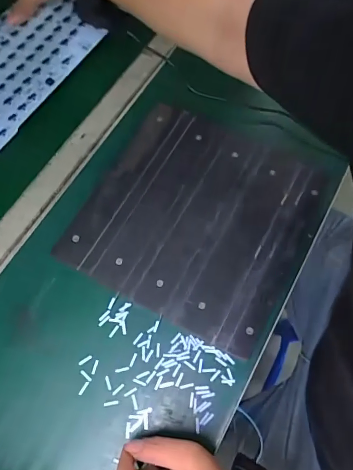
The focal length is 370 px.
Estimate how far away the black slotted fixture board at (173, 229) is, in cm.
43.7
